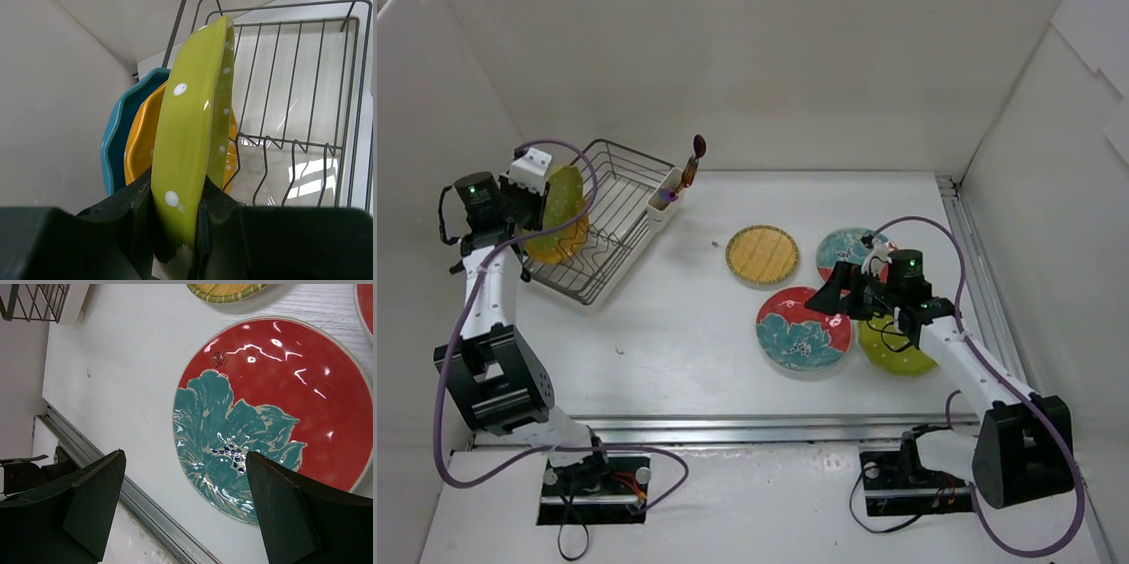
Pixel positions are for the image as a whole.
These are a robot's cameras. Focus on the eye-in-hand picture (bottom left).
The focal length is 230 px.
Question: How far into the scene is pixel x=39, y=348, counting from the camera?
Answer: around 68.3 centimetres

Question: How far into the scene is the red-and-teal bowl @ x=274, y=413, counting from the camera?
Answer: around 23.5 centimetres

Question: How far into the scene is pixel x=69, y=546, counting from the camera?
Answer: around 8.0 centimetres

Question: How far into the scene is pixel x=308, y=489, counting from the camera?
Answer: around 8.1 centimetres

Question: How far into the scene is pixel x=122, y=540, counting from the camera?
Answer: around 43.8 centimetres

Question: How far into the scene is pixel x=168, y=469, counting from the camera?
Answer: around 35.0 centimetres

